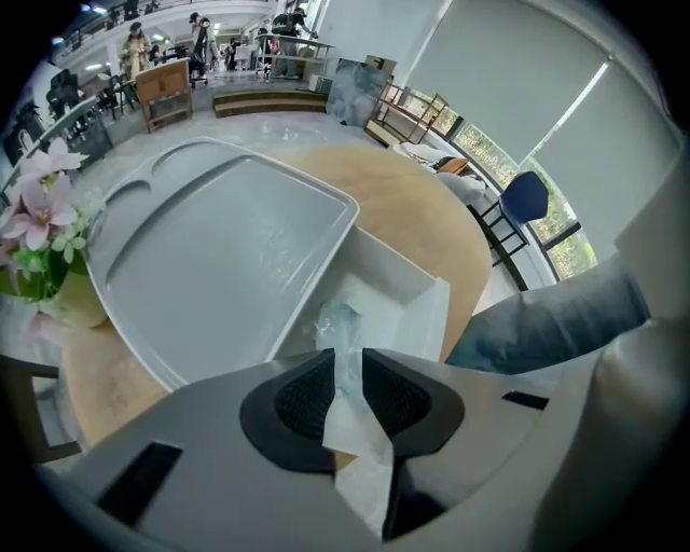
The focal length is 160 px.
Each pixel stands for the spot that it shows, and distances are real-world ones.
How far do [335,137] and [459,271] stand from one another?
184.8 centimetres

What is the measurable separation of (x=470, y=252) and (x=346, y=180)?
0.343 metres

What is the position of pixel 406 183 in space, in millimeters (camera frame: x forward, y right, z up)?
(382, 164, 231)

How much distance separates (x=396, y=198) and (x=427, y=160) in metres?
1.445

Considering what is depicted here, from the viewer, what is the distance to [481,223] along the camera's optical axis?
1.432 meters

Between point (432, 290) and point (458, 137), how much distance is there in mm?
2484

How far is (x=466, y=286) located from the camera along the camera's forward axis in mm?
287

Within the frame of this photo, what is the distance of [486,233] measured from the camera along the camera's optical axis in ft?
4.698

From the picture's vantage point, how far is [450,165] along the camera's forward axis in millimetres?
1113

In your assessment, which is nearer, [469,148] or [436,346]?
[436,346]

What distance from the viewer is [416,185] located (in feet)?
1.302

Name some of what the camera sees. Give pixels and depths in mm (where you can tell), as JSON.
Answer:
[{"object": "box wall", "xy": [415, 290], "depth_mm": 181}, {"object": "bandages", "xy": [336, 322]}]

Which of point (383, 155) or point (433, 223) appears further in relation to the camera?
point (383, 155)

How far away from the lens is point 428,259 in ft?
0.918

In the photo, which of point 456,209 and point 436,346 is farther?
point 456,209

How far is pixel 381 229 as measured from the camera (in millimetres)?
271

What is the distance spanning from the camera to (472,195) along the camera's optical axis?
1.014 m

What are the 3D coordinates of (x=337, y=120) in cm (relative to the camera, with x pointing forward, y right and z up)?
(169.7, -8.6, 201.7)
